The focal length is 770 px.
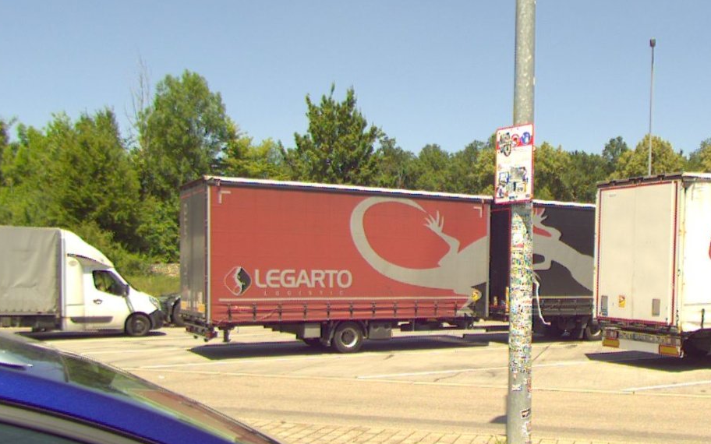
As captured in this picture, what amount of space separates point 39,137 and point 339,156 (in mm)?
16573

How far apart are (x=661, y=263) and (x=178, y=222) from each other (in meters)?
11.6

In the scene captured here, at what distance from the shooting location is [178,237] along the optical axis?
19.8 meters

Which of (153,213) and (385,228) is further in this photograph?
(153,213)

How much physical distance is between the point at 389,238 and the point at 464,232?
2286 mm

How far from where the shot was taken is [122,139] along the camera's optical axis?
47.5 metres

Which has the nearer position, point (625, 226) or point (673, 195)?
point (673, 195)

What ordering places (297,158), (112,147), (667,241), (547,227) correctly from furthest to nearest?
(297,158) → (112,147) → (547,227) → (667,241)

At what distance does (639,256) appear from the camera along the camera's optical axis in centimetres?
1617

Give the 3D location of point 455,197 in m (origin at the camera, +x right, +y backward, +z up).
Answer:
(2.69, -20.56, 0.61)

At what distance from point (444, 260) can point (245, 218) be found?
18.1 feet

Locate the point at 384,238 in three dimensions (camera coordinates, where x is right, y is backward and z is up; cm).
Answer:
(76, -1964, -42)

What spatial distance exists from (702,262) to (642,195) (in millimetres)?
1858

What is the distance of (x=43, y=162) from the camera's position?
4273cm

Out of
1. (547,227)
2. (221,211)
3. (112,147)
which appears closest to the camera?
(221,211)

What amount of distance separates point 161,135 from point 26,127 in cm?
920

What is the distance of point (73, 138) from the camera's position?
45.0 metres

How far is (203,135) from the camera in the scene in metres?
43.0

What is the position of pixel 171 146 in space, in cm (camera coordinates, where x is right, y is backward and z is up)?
(-1067, -4685, 415)

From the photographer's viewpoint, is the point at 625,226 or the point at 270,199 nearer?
the point at 625,226

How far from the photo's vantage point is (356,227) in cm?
1928

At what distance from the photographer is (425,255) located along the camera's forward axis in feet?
66.1

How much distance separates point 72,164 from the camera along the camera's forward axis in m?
38.5
